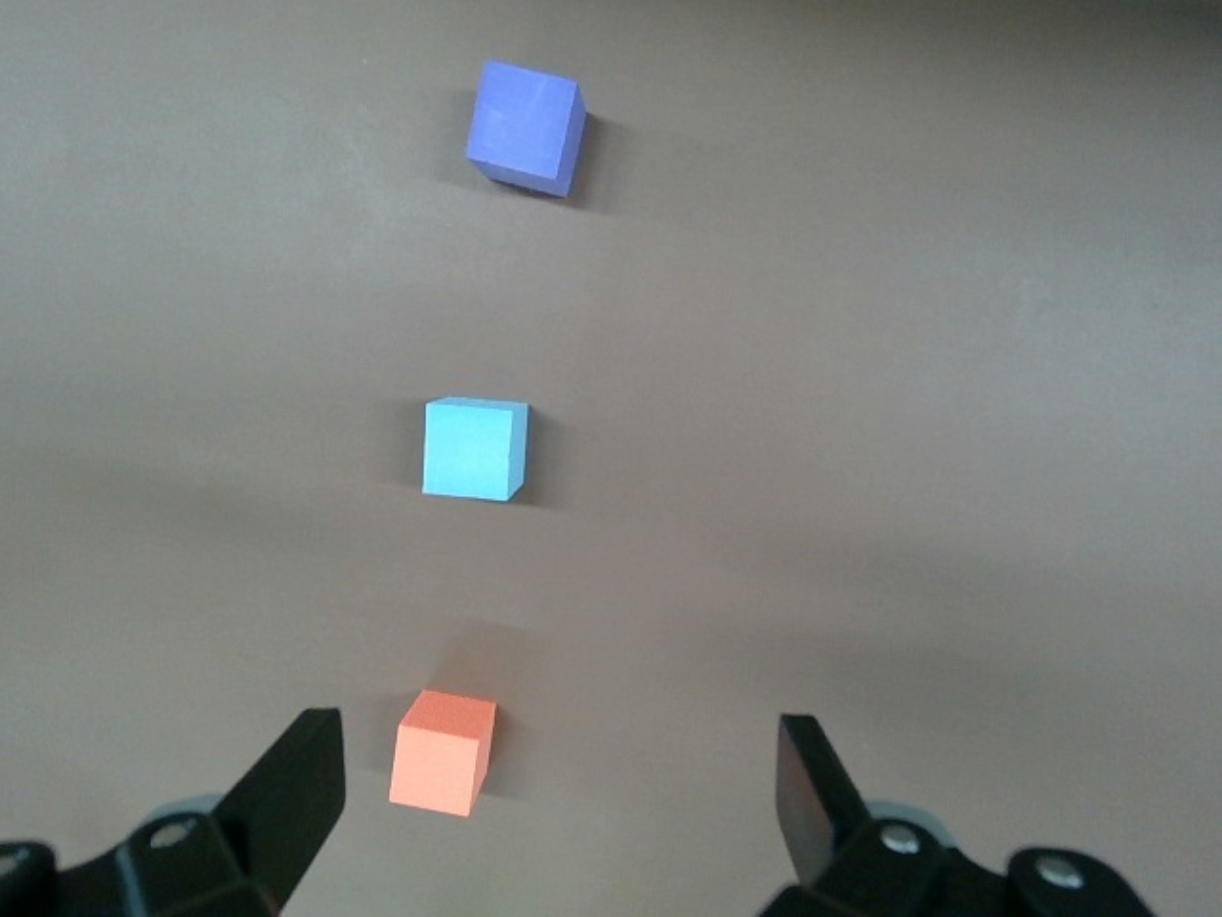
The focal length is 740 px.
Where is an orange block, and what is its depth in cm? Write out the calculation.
Position in the image: (445, 753)
Endpoints: (432, 811), (451, 695)
Apparent span = √((451 - 432)² + (811 - 695)²) = 118 px
True span ≈ 8.4 cm
Depth = focal length × true span / apparent span = 740 × 8.4 / 118 = 52.7 cm
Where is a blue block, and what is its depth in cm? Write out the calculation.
Position in the image: (476, 447)
Endpoints: (424, 446), (525, 452)
Apparent span = √((525 - 424)² + (452 - 446)²) = 101 px
True span ≈ 6.9 cm
Depth = focal length × true span / apparent span = 740 × 6.9 / 101 = 50.6 cm
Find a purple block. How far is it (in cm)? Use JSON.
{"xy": [522, 125], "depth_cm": 45.6}
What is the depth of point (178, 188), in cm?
53.0
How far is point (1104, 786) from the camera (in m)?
0.57
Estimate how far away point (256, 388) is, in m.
0.55
